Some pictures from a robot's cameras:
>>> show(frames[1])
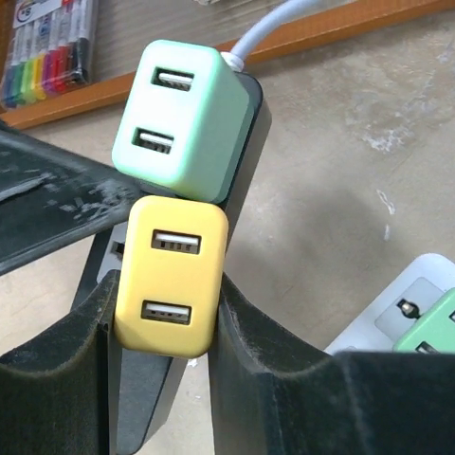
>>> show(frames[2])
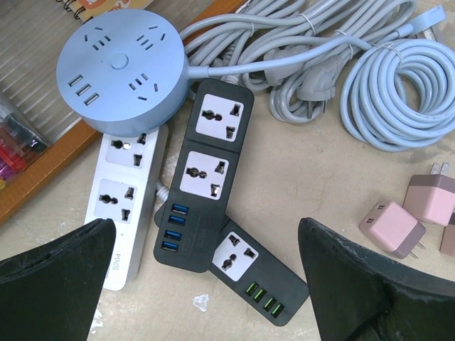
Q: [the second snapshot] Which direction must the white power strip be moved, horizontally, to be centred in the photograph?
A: Right
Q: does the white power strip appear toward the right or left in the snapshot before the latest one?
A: Right
